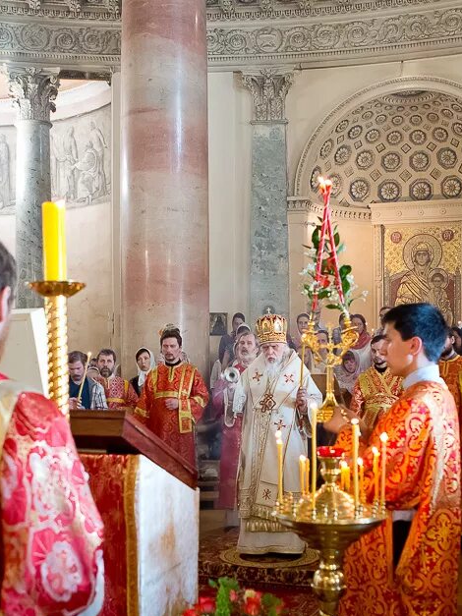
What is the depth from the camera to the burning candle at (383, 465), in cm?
309.0
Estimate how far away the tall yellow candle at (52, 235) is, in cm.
187.4
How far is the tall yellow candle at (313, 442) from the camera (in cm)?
280.3
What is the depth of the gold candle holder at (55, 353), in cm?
199.3
